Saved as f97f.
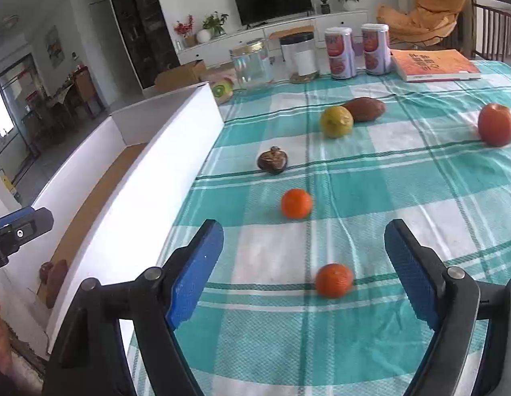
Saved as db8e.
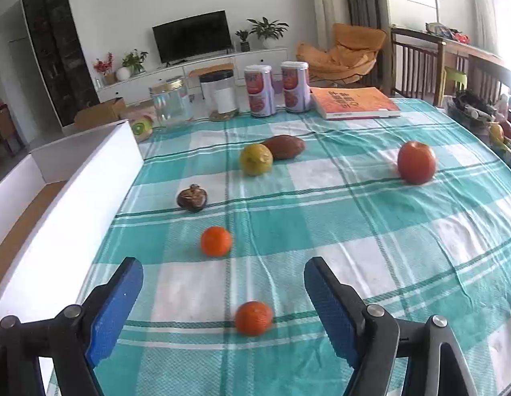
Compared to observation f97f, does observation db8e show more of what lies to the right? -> yes
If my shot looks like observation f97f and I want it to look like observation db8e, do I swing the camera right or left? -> right
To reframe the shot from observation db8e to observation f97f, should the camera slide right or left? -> left
